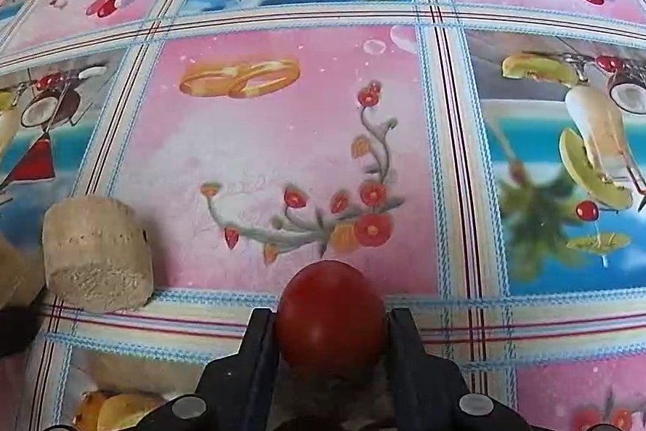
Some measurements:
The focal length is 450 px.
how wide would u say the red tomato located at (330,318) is 0.027 metres
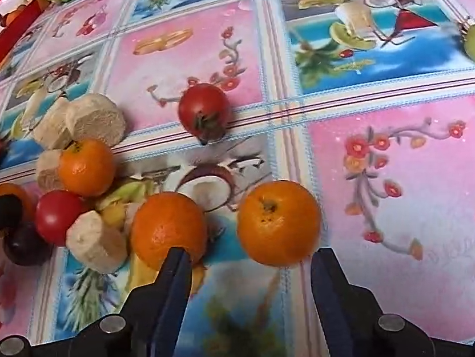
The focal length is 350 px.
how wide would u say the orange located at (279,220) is 0.033 metres
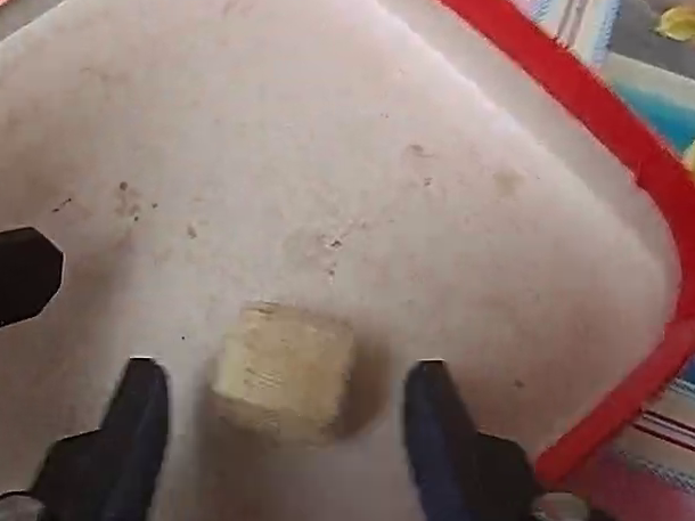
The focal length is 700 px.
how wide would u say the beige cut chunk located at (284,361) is 0.024 metres
